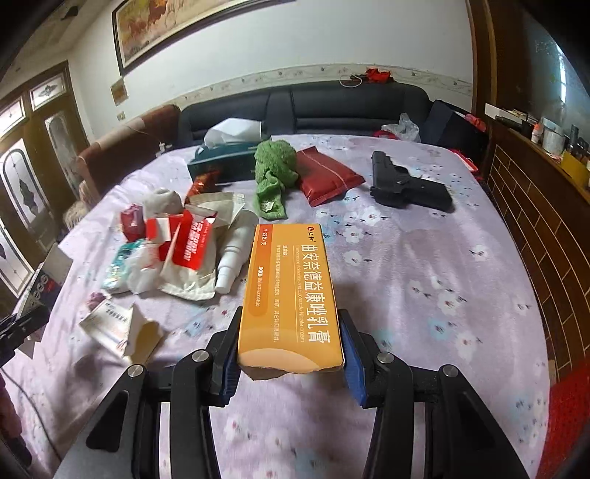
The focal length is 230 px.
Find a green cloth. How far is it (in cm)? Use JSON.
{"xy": [275, 173], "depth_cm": 29.5}
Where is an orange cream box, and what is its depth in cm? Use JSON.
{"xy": [291, 280], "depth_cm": 11.6}
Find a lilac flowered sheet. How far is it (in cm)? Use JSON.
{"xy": [424, 276], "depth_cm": 18.6}
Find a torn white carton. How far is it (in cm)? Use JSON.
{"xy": [111, 324], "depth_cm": 16.8}
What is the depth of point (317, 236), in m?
0.144
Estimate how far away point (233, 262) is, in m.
0.210
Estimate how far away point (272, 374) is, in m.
0.089
